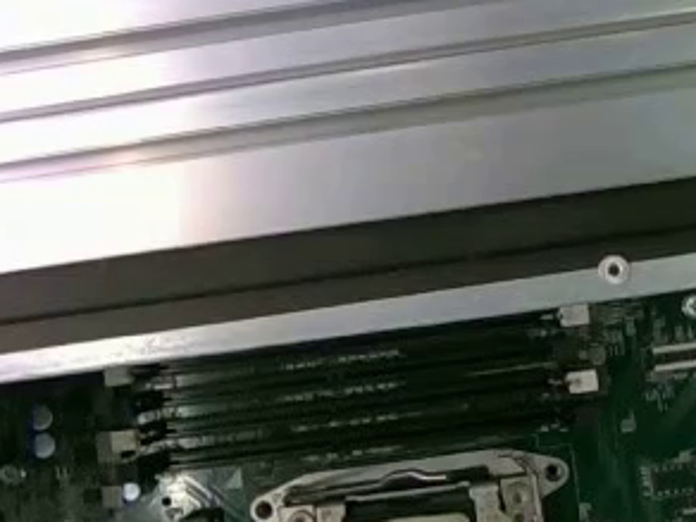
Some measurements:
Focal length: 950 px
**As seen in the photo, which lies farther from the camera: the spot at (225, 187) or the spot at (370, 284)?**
It's the spot at (225, 187).

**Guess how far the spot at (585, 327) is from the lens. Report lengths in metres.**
Maybe 0.297 metres.

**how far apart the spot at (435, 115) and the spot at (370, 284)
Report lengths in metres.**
Estimated: 0.187 metres.

